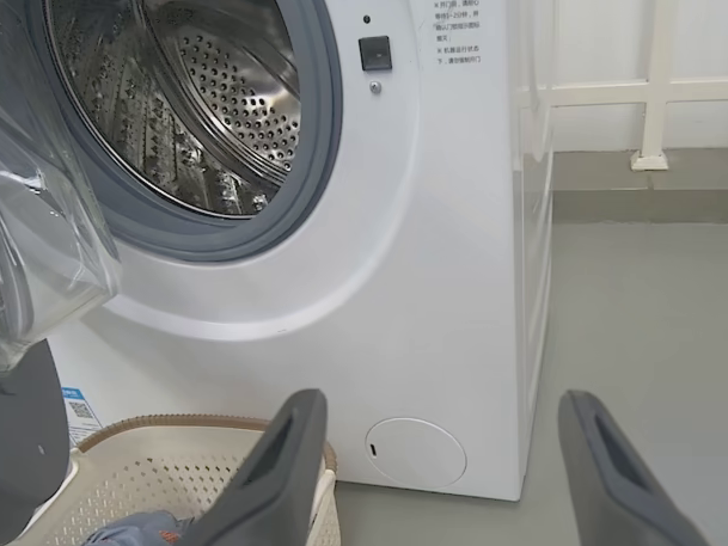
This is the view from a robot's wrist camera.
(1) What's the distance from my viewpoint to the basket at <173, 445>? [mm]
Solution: ~616 millimetres
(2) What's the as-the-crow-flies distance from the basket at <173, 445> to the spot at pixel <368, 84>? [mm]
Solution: ~416 millimetres
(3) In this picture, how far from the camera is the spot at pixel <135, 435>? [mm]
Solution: ~611 millimetres
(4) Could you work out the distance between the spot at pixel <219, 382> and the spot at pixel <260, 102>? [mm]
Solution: ~376 millimetres
